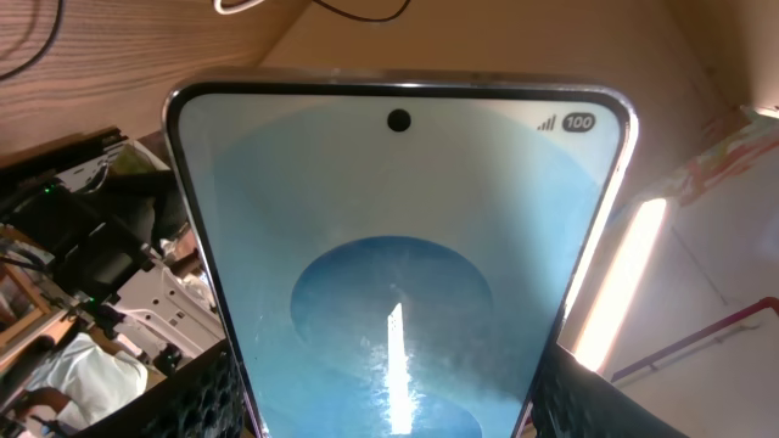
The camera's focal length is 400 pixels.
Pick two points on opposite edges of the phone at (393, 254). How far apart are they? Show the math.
True size: about 7.0 cm
Edges: (202, 254), (590, 254)
Apparent size = 590 - 202 = 388 px
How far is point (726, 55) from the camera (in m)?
0.69
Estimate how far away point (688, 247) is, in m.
2.08
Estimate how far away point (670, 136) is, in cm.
81.1
